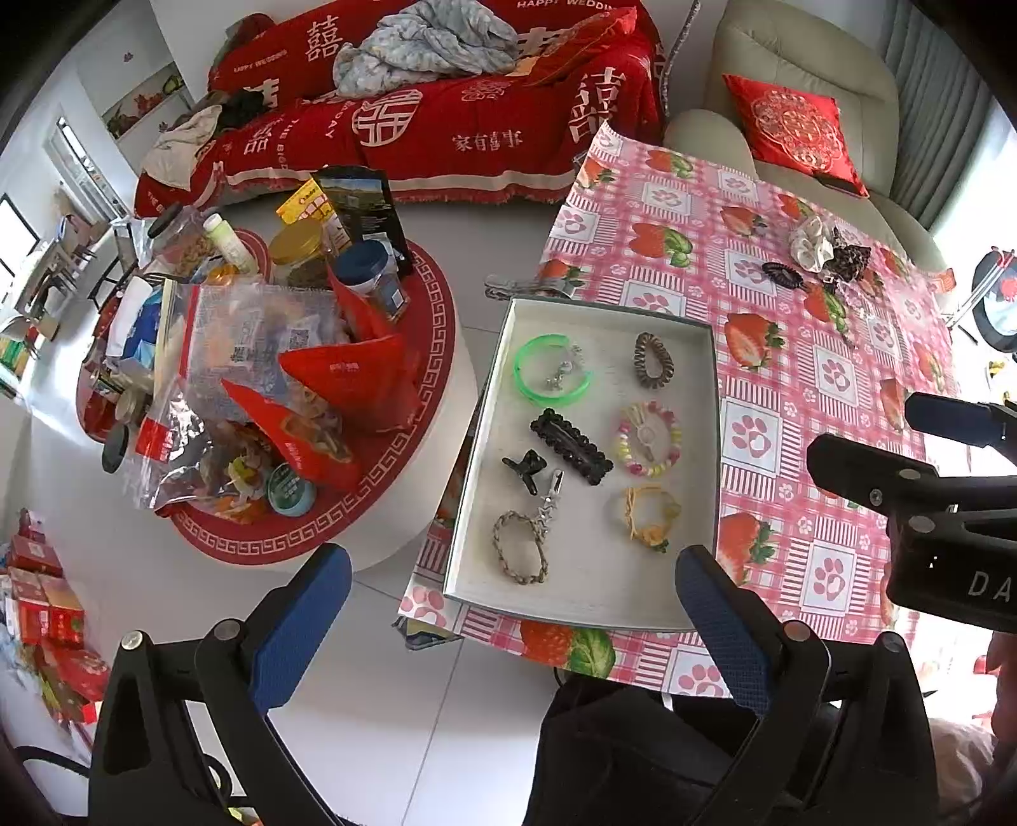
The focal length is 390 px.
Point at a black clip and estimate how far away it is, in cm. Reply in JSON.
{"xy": [534, 462], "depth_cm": 33.2}
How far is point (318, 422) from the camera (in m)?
0.531
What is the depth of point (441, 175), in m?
1.105
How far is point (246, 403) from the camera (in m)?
0.383
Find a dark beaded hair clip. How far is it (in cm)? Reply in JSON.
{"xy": [548, 426], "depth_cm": 34.9}
